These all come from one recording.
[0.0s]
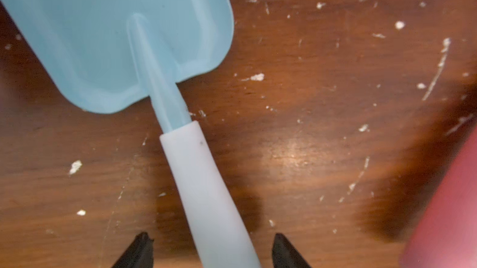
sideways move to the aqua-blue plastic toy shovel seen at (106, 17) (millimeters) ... 42 left
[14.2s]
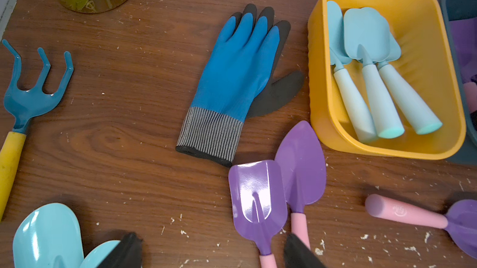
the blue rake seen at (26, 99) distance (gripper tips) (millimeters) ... 320
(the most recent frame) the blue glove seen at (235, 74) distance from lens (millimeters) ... 295
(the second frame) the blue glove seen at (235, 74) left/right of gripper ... right
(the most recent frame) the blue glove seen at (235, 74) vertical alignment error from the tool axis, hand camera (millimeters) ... 8 up
